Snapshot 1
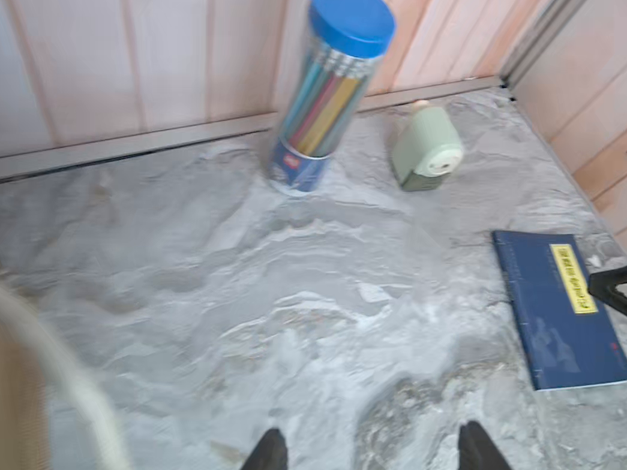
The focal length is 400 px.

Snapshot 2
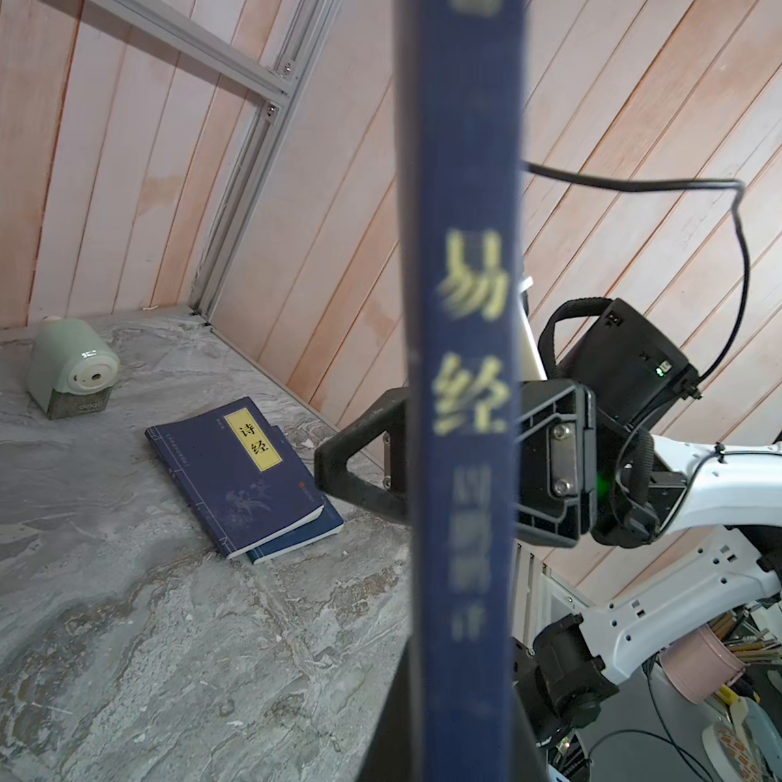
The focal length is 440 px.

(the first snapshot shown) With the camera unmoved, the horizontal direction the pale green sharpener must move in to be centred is left.
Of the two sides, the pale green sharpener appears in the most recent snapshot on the left.
